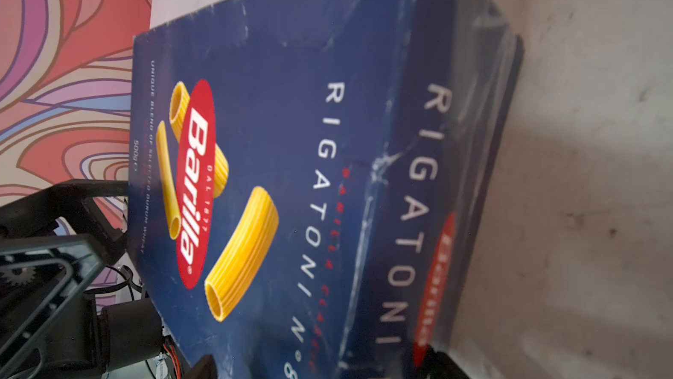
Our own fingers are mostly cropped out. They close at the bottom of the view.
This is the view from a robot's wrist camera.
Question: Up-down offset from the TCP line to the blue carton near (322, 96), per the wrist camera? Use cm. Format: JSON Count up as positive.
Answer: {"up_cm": 7.8}

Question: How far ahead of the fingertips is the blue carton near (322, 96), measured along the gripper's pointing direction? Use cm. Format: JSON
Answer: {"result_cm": 1.1}

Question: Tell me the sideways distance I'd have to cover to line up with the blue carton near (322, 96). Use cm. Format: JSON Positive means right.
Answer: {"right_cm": 0.2}

